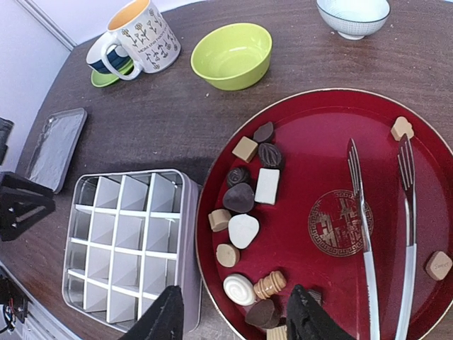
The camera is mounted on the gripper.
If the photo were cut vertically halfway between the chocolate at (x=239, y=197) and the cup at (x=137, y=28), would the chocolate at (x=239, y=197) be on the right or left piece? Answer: right
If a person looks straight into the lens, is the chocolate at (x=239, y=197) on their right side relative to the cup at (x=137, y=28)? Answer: no
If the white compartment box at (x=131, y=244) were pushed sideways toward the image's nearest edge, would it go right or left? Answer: left
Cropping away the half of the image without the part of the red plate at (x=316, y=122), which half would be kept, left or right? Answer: right
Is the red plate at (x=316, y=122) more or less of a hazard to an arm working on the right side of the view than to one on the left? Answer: more
